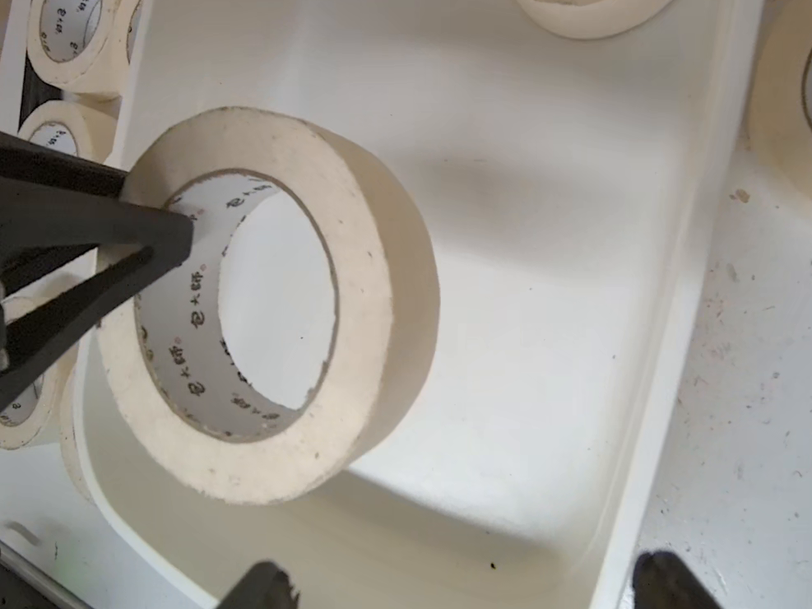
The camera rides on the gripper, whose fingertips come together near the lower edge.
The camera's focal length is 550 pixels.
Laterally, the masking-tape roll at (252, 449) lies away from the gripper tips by 3 inches to the left.
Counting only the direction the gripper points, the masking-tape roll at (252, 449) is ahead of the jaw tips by 3 inches.
